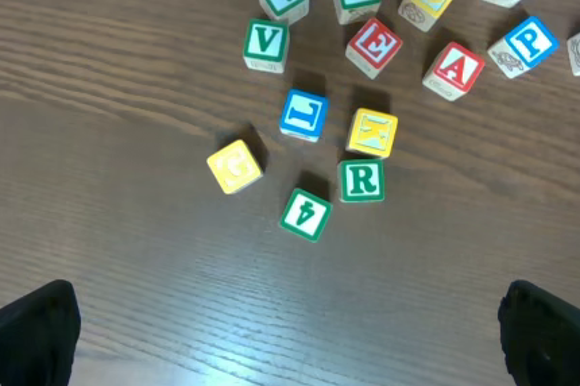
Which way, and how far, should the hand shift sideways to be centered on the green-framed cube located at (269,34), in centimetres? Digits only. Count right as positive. -1.2
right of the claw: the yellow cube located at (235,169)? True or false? false
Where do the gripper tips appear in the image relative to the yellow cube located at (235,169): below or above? below
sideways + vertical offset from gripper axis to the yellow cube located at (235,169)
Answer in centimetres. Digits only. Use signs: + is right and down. [-3.6, 7.9]
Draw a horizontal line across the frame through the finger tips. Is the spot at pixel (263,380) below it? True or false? true
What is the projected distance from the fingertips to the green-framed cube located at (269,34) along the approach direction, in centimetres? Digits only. 26.1
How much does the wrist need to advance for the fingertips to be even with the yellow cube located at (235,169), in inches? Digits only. 8.3
